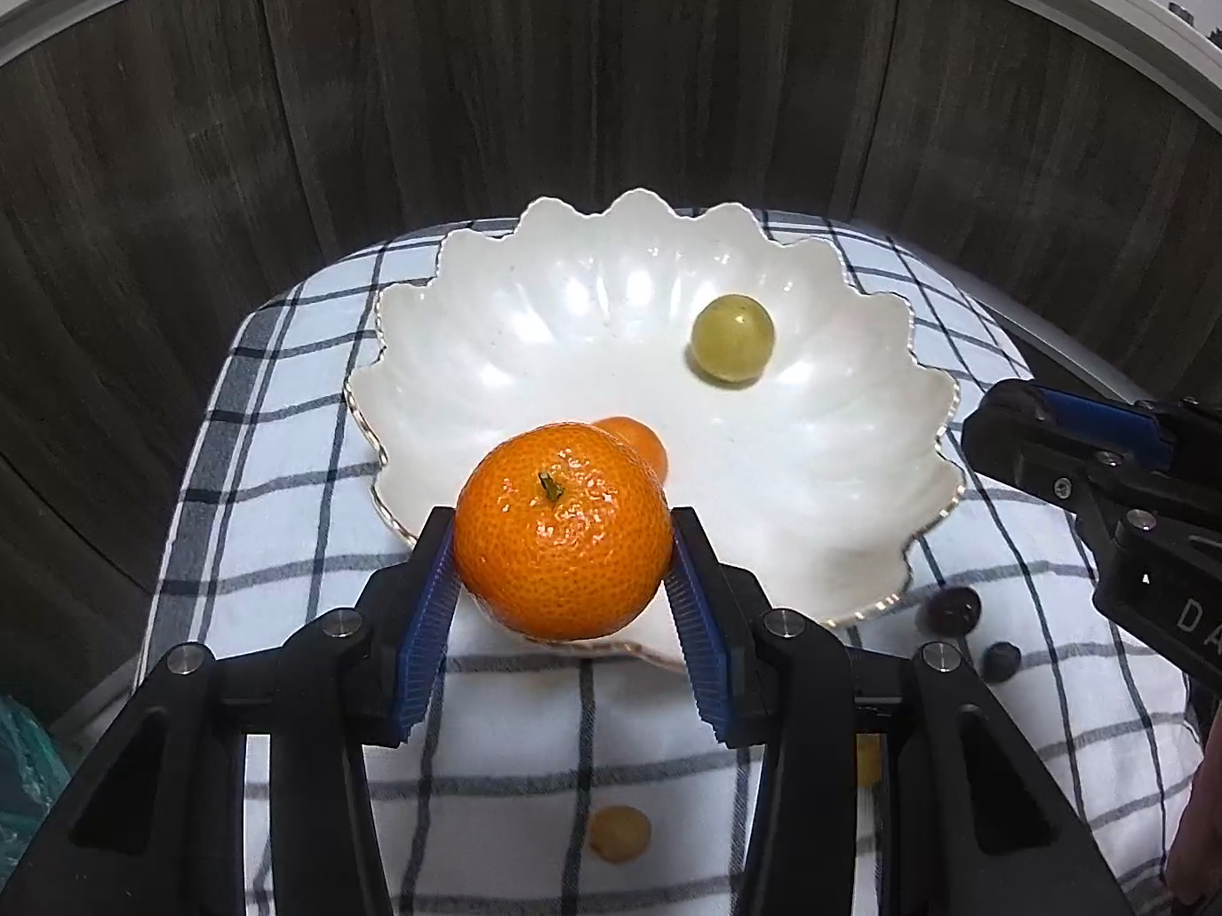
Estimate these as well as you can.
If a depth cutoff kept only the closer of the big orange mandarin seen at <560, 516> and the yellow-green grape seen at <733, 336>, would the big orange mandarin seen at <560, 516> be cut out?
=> no
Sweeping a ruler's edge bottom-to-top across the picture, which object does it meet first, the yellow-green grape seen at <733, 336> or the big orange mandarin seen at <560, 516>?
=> the big orange mandarin
